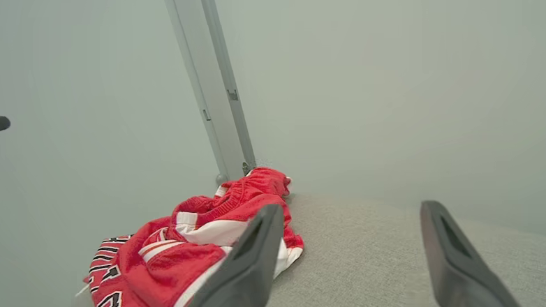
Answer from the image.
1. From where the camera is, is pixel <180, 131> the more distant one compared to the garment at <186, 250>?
Yes.
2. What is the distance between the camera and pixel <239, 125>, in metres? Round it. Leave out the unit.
1.24
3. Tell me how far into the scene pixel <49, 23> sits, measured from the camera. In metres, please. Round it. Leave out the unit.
0.91
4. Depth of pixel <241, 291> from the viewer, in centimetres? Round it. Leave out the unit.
8
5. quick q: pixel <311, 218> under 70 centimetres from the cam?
Yes.
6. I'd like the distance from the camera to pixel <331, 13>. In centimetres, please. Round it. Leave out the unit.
80
